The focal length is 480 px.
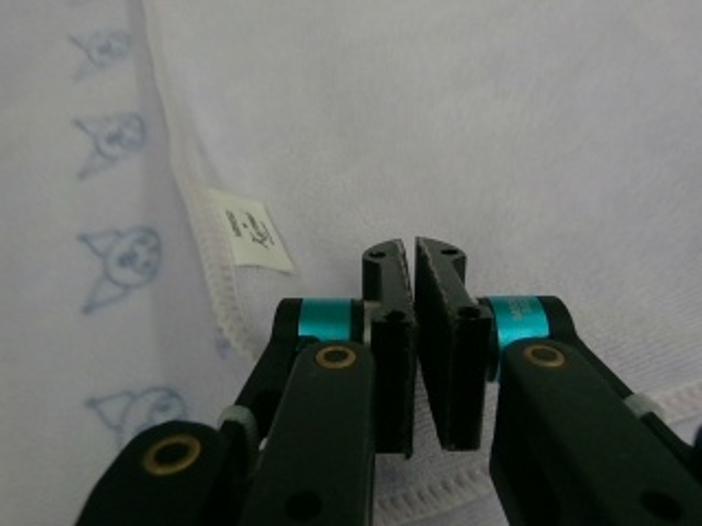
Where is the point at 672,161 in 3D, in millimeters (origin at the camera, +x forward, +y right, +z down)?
(145, 100, -32)

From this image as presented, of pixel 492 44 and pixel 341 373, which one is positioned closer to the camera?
pixel 341 373

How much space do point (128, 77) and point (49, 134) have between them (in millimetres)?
36

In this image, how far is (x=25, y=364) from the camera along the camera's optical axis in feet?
0.405

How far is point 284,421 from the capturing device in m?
0.059

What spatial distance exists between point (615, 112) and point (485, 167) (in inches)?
1.92

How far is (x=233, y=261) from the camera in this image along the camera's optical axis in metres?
0.126

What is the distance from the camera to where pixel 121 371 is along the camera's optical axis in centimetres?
11.7

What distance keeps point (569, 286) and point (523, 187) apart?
3.6cm

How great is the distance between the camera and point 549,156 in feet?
0.503

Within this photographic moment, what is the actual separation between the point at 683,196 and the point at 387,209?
0.288ft

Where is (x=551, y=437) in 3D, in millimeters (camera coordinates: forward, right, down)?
(56, 24, 21)

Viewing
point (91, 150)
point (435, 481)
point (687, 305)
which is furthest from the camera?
point (91, 150)

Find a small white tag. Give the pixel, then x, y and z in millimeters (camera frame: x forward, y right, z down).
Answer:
[248,229], at (138, -29, -10)

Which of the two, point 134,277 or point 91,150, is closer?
point 134,277

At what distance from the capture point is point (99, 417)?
12.5 cm

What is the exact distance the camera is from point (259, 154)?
6.43 inches

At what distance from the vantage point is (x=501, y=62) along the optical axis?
0.174 m
